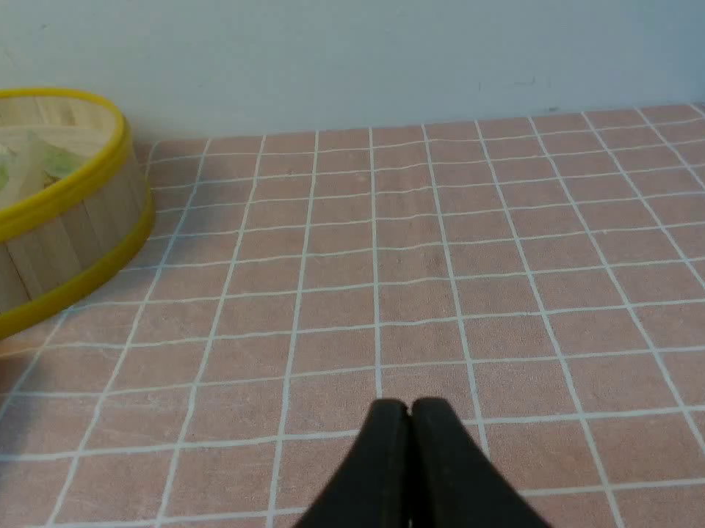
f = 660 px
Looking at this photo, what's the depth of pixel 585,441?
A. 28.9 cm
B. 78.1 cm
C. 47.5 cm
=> A
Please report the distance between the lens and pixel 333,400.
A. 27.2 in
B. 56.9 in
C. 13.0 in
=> C
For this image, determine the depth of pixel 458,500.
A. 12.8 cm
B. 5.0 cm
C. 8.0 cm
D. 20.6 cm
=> C
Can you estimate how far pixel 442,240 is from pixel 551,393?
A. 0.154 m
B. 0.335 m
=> A
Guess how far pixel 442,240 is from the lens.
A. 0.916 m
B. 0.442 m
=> B
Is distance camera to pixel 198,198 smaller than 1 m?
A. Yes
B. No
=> A
